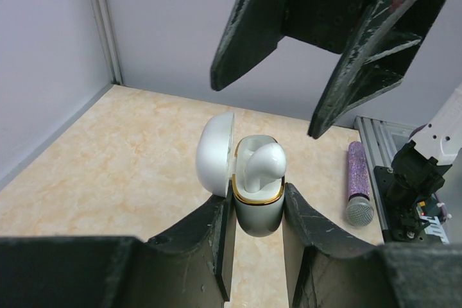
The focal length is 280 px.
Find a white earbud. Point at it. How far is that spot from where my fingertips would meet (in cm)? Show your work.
Where the fingertips would meet: at (257, 190), depth ≈ 14.9 cm
White earbud: at (265, 163), depth ≈ 10.8 cm
Ahead = object depth − fingertip depth = 10.8 − 14.9 = -4.1 cm
Right of the fingertips ≈ 0.3 cm
Down from the fingertips ≈ -1.5 cm
Straight-line distance = √(ahead² + right² + down²) = √((-4.1)² + 0.3² + (-1.5)²) = 4.4 cm
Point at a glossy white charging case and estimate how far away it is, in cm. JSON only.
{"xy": [220, 163], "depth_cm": 10.8}
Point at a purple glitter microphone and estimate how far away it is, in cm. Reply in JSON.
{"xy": [360, 211], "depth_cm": 51.7}
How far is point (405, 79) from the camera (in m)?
0.746
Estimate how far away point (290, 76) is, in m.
0.774
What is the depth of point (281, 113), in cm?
85.5
